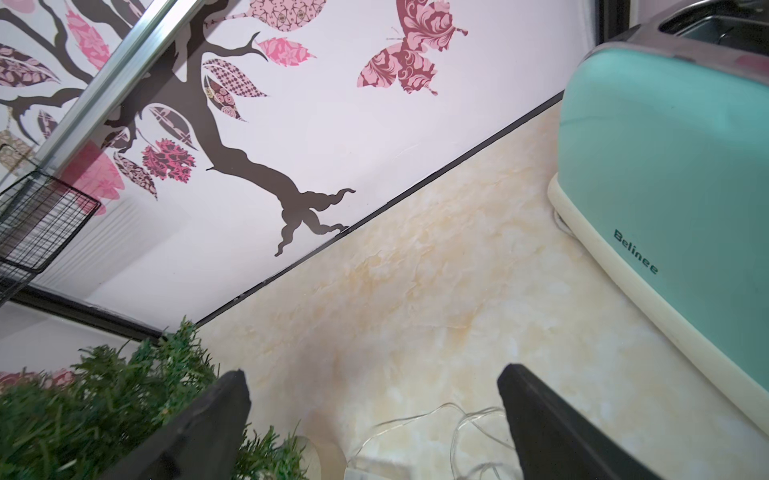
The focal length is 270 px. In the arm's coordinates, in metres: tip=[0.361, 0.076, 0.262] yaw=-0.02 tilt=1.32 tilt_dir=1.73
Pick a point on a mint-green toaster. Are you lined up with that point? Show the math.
Mint-green toaster: at (658, 192)
Spot straight below the gripper: (534, 472)
Error right in the picture ≈ 0.158 m
Error up in the picture ≈ 0.122 m
Picture right, in the arm's axes = (cos(yaw), sin(yaw)) = (cos(-0.02), sin(-0.02)) = (1.000, -0.020)
Picture up, in the arm's axes = (-sin(yaw), cos(yaw)) = (0.020, 1.000)
Move = error right × picture right + error up × picture up = 0.158 × (1.000, -0.020) + 0.122 × (0.020, 1.000) = (0.160, 0.119) m
Goal = tip + move = (0.361, 0.076) + (0.160, 0.119) = (0.521, 0.195) m
Distance to move = √(0.160² + 0.119²) = 0.199 m
Lined up (within 0.02 m)? 0.199 ≥ 0.02, so no
